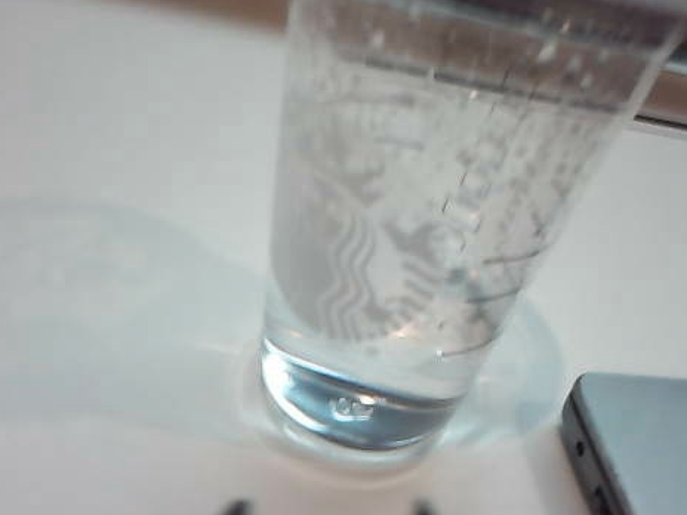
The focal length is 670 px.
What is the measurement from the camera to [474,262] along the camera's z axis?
148 millimetres

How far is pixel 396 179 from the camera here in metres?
0.136

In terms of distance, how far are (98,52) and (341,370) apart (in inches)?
10.49

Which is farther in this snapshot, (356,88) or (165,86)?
(165,86)

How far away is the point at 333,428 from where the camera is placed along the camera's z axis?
0.186 m

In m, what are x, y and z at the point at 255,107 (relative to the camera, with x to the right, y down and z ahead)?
(-0.046, -0.079, 0.356)

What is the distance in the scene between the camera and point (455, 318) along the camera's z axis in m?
0.159

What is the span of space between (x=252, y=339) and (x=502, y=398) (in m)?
0.088

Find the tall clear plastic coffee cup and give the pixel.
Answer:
[467,169]

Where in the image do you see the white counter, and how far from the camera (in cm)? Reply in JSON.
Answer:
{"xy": [74, 92], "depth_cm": 32.5}

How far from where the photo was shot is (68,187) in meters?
0.268

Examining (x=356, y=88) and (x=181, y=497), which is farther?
(x=181, y=497)

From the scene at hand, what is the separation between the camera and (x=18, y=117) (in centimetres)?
29.8

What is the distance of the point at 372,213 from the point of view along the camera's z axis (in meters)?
0.142

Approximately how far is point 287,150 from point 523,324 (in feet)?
0.486

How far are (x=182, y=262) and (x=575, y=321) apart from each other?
157 mm

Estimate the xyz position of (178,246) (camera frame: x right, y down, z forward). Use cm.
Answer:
(-6.1, -0.4, 25.5)

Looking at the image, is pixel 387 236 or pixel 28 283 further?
pixel 28 283

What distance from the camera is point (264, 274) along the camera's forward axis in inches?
9.96
